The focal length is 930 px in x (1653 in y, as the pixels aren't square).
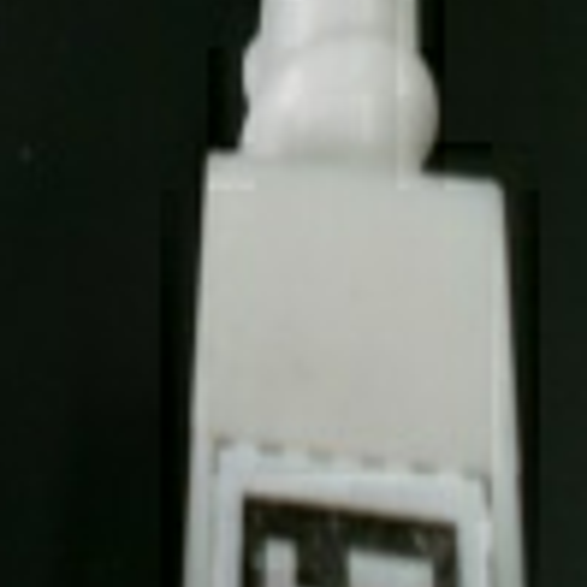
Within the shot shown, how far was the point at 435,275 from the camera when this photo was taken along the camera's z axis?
96 millimetres

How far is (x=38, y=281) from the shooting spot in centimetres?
12.7

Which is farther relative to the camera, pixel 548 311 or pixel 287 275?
pixel 548 311

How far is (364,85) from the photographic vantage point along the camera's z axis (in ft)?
0.355

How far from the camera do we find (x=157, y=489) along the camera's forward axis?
12.0 centimetres

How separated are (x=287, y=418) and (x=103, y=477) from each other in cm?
3.8

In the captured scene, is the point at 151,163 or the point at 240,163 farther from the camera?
the point at 151,163

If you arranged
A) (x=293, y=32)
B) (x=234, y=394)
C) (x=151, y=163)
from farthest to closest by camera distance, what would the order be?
(x=151, y=163) > (x=293, y=32) > (x=234, y=394)

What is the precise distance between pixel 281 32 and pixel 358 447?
0.037 metres

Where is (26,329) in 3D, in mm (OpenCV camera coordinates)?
(-36, 3, 124)

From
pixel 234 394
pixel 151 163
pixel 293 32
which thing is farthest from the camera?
pixel 151 163

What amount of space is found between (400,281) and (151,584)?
0.133 feet

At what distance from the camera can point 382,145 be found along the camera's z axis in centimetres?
10.7

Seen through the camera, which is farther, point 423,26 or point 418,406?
point 423,26

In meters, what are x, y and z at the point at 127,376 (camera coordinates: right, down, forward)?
(-0.022, 0.006, 0.124)

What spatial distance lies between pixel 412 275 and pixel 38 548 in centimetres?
5.2

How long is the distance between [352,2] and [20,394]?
0.170ft

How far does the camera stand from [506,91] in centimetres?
14.2

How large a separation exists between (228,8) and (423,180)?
0.174 ft

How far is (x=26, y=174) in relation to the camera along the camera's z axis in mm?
131

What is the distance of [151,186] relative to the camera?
13.3cm

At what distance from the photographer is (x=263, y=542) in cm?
8.7

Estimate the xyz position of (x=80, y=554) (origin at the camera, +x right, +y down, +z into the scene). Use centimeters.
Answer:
(-2.7, 1.9, 11.6)
